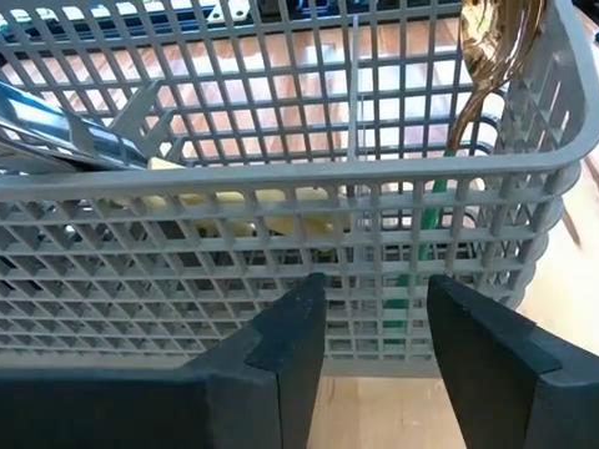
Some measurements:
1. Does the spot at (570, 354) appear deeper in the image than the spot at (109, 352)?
No.
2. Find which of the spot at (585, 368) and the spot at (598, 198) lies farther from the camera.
The spot at (598, 198).
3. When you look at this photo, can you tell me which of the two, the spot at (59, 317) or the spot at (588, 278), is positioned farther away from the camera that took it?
The spot at (588, 278).
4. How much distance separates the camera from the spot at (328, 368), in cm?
Approx. 19.5cm.
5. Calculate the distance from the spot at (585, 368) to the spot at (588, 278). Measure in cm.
Approx. 20.5cm.
